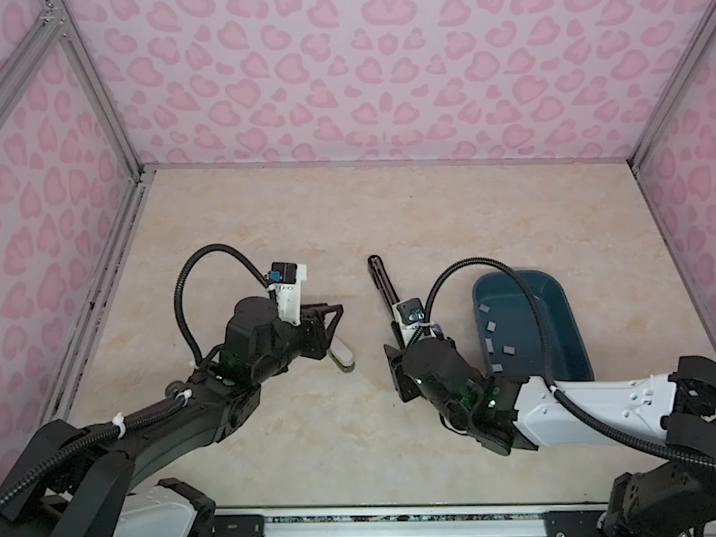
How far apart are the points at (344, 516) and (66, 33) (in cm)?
95.0
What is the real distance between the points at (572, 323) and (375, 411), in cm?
36.8
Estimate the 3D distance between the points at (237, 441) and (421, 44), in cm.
79.3
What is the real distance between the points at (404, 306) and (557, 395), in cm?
24.1
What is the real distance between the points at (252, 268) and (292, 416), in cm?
28.7
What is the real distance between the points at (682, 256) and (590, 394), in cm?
72.0
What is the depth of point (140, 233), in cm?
112.4
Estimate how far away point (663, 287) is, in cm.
102.6
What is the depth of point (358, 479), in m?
0.81
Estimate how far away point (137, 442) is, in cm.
49.0
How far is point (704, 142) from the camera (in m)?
1.05
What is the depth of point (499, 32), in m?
1.02
